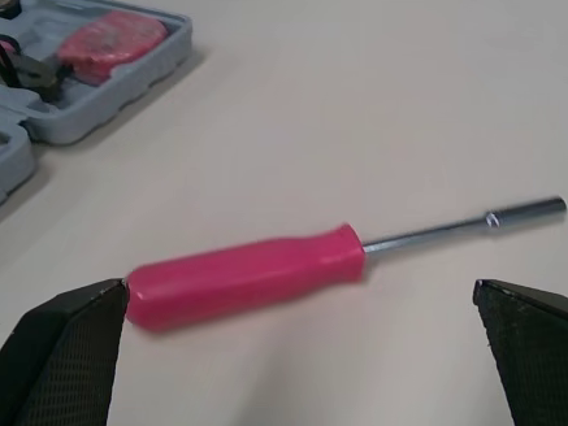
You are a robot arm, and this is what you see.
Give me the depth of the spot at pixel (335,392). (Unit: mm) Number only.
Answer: 148
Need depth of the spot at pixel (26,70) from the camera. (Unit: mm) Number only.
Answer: 276
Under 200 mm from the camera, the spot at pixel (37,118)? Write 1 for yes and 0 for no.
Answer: 0
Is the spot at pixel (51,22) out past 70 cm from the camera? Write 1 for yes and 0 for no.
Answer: 0
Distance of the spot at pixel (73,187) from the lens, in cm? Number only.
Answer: 22.1
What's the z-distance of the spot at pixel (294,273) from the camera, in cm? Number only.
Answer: 17.2
